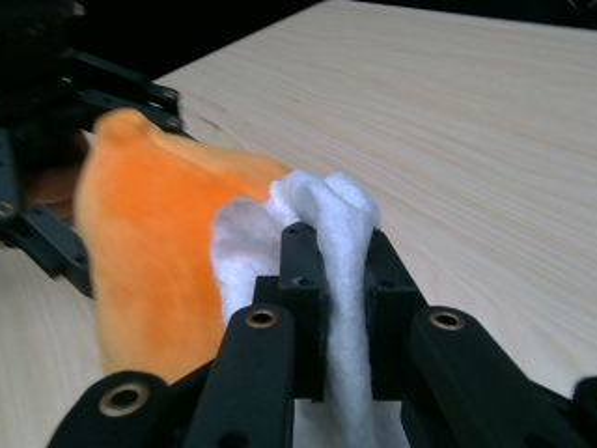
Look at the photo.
Which is farther from the spot the photo was taken from, the folded white wipe at pixel (342, 271) or the surface at (444, 152)? Use a full sentence.
=> Of the two, the folded white wipe at pixel (342, 271) and the surface at (444, 152), the farther is the surface at (444, 152).
Tell me the distance from the viewpoint to the surface at (163, 340). Answer in m. Use a full sentence.
=> The surface at (163, 340) appears at a camera distance of 0.103 m.
Which is farther out, the surface at (347, 224) or the surface at (472, 249)? Use a full sentence.
=> Between the surface at (347, 224) and the surface at (472, 249), the more distant from the lens is the surface at (472, 249).
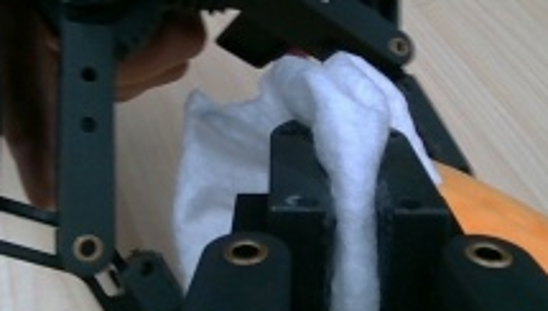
Which is farther from the spot the photo was taken from, the surface at (174, 110) or the surface at (358, 34)? Use a full sentence.
=> Of the two, the surface at (174, 110) and the surface at (358, 34), the farther is the surface at (174, 110).
Tell me the distance from the viewpoint to the surface at (414, 304). Answer in m. Use a full sentence.
=> The surface at (414, 304) appears at a camera distance of 0.076 m.
Which is farther out, the surface at (358, 141) or the surface at (34, 291)? Use a full sentence.
=> Between the surface at (358, 141) and the surface at (34, 291), the more distant from the lens is the surface at (34, 291).
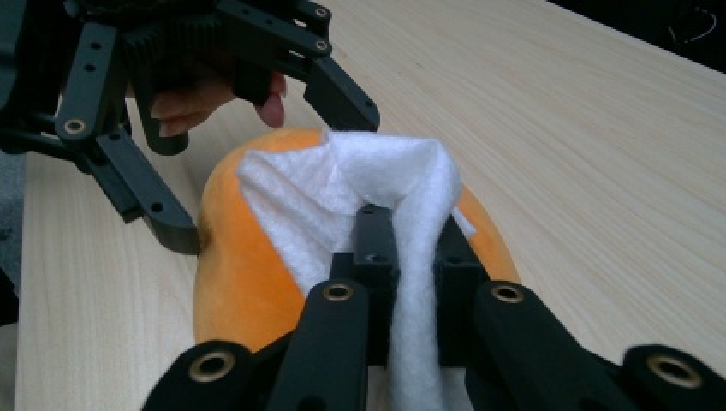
Tell me the distance from the viewpoint to the fruit at pixel (232, 257). Answer in m. Use a full sentence.
=> The fruit at pixel (232, 257) appears at a camera distance of 0.101 m.
Which is farther out, the wipe at pixel (343, 180) or the surface at (384, 35)? Use a full sentence.
=> Between the wipe at pixel (343, 180) and the surface at (384, 35), the more distant from the lens is the surface at (384, 35).
